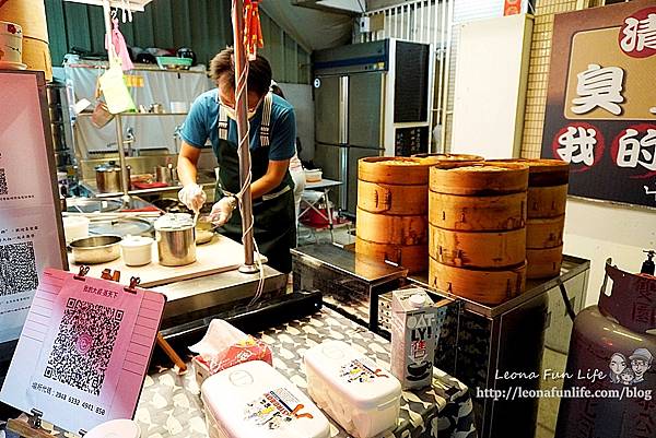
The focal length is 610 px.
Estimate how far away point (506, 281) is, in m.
1.97
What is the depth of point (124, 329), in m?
1.45
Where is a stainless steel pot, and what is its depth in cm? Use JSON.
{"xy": [175, 239], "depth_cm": 214.4}
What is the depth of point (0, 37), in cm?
156.6
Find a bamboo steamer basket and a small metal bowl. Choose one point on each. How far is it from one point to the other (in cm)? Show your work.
Bamboo steamer basket: pixel (479, 178), depth ≈ 186.7 cm
Small metal bowl: pixel (96, 249), depth ≈ 215.3 cm
Offset across the image ≈ 131.0 cm
Depth offset = 215.3 − 186.7 = 28.6 cm
Total distance = √(offset across the image² + depth offset²) = √(131.0² + 28.6²) = 134.1 cm
